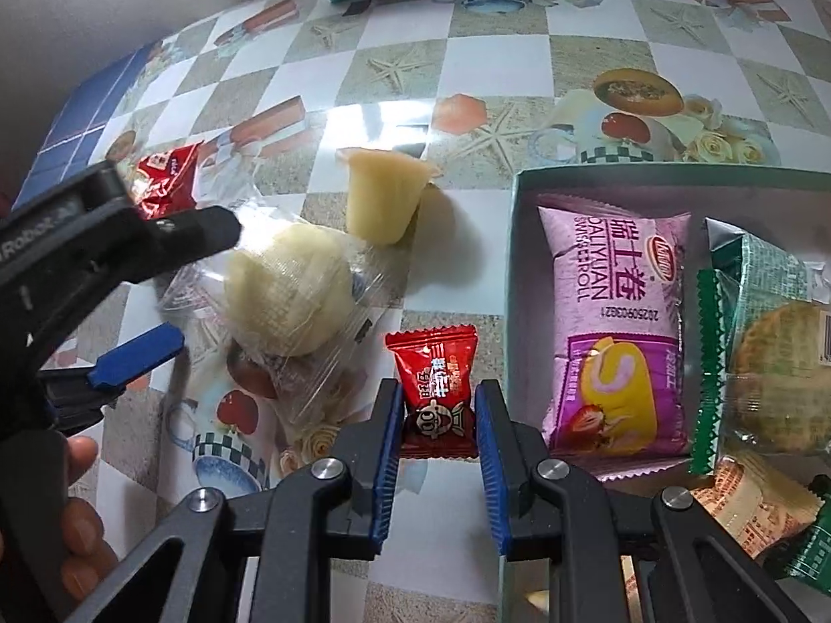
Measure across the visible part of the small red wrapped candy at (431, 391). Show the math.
True size: about 4.0 cm
Endpoints: (431, 328), (433, 459)
Size in the image = sqrt((433 - 431)^2 + (459 - 328)^2) = 131 px
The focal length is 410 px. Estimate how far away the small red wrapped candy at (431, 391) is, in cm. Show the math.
Distance = focal length * true size / size in the image = 410 * 4.0 / 131 = 12.5 cm
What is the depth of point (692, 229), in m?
0.15
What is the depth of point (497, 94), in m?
0.21
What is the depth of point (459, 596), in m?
0.13
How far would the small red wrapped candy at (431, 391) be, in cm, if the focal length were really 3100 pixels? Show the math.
Distance = focal length * true size / size in the image = 3100 * 4.0 / 131 = 94.7 cm
